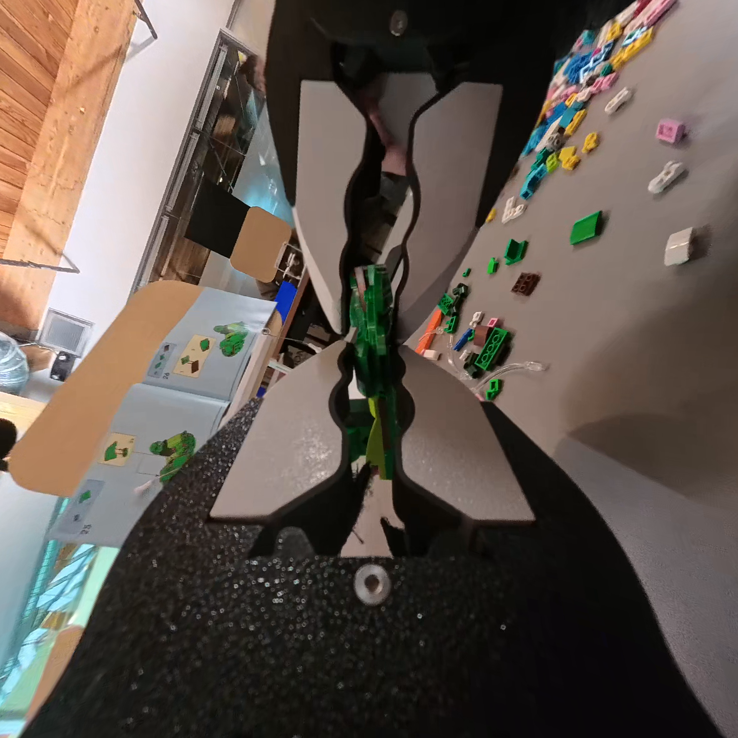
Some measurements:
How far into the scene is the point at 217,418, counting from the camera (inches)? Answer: 16.0
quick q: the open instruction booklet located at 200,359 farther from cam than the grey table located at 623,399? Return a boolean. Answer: true
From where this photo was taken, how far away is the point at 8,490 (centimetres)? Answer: 340.2
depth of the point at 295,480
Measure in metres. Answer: 0.070
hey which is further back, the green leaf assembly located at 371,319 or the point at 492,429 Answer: green leaf assembly located at 371,319
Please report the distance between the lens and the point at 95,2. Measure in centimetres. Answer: 277.3
